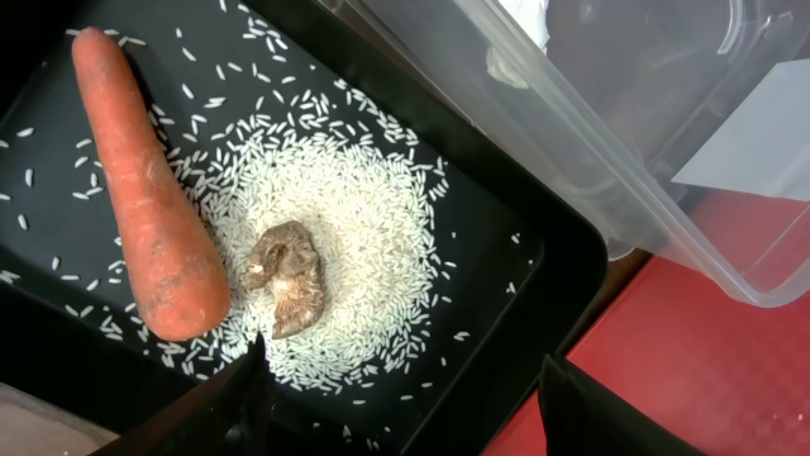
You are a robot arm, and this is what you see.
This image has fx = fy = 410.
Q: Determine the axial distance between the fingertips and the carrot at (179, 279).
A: 0.064 metres along the approach axis.
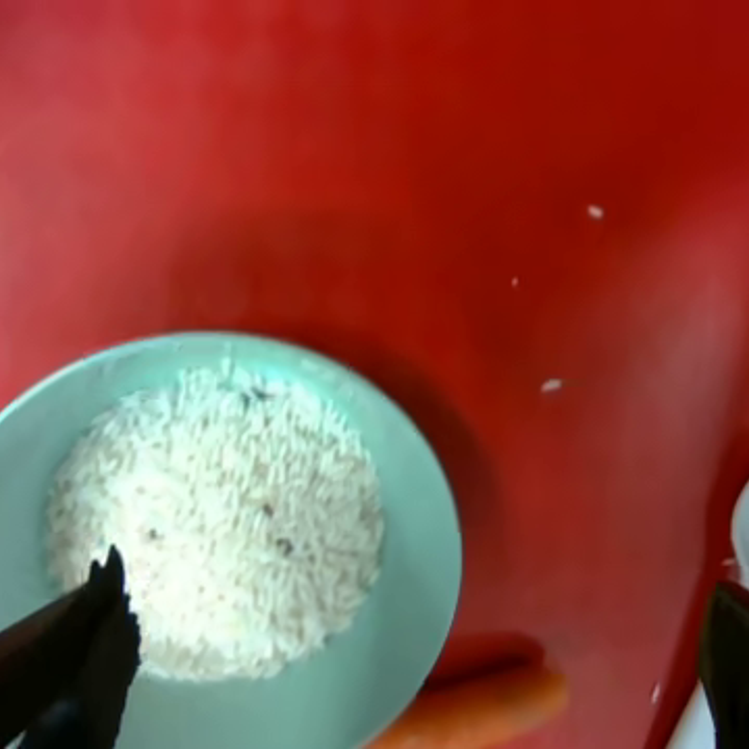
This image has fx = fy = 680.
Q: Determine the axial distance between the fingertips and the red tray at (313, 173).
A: 0.123 metres along the approach axis.
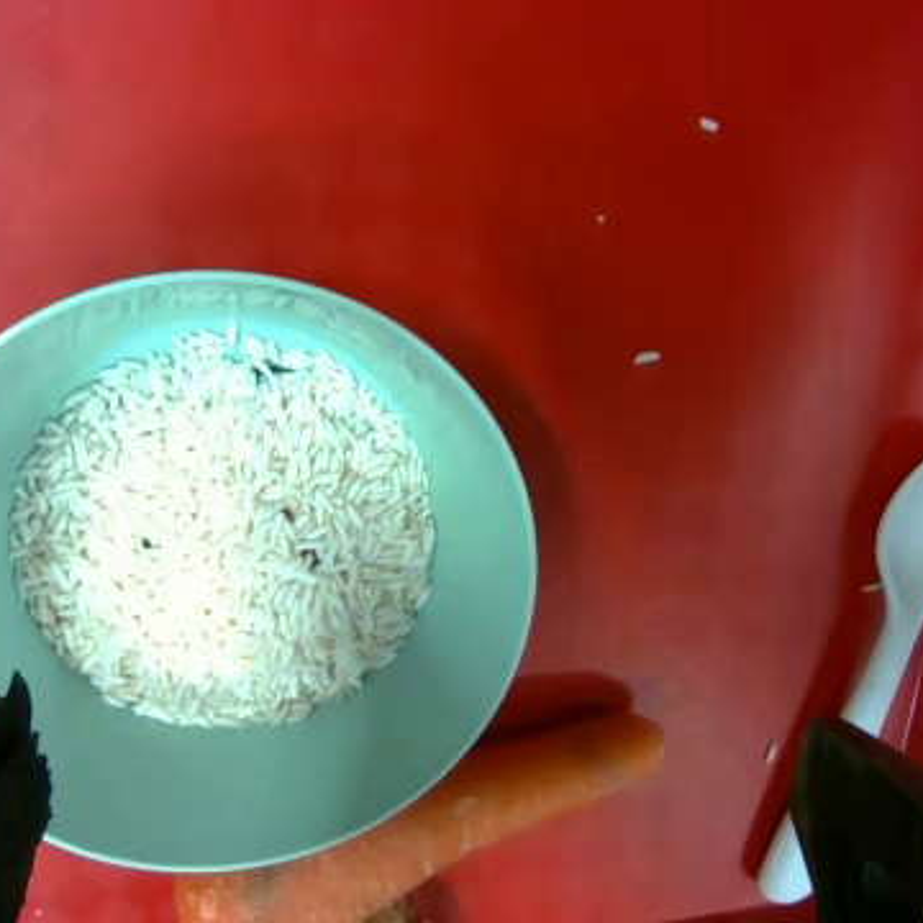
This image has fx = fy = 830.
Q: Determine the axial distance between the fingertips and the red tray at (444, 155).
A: 0.125 metres along the approach axis.
